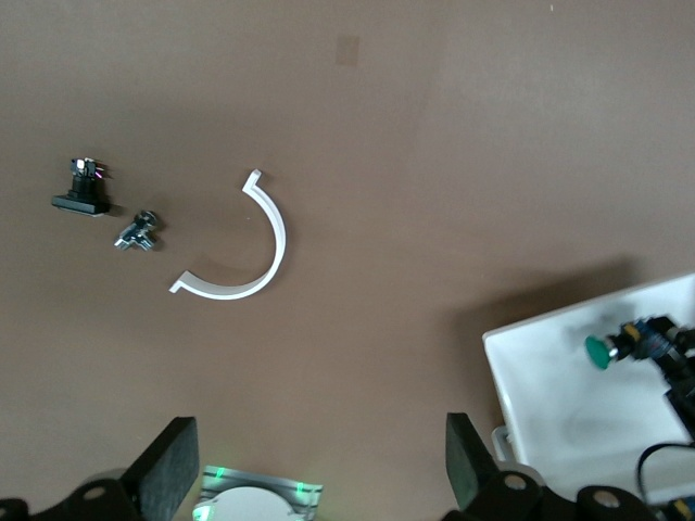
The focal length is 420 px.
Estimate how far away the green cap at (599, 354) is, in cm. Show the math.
True span ≈ 3.8 cm
Edges: (587, 337), (607, 365)
Span in pixels = √((607 − 587)² + (365 − 337)²) = 34 px
Depth = focal length × true span / span in pixels = 420 × 3.8 / 34 = 46.9 cm
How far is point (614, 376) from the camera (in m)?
0.520
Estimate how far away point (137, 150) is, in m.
0.491
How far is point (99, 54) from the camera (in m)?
0.452
